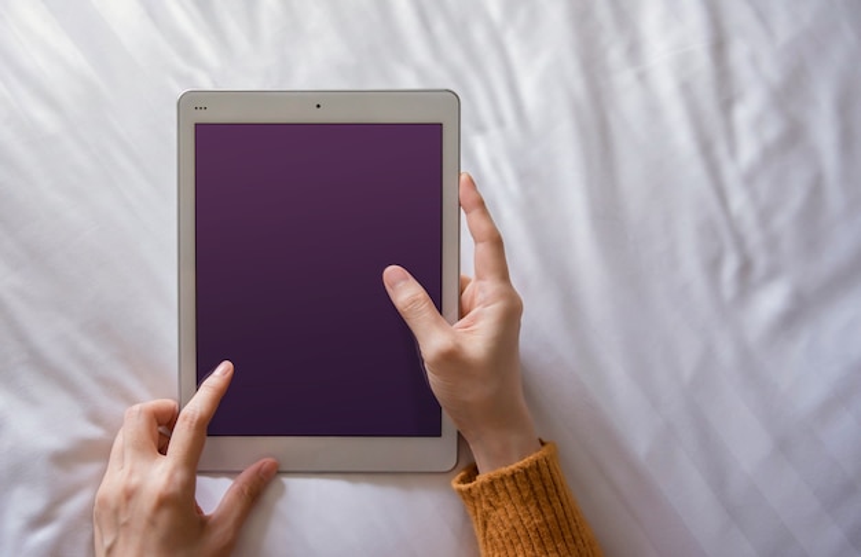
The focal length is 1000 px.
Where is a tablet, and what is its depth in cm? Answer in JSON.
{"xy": [315, 272], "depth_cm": 61.6}
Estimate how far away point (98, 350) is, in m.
0.64
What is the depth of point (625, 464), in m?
0.63
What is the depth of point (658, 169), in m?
0.65
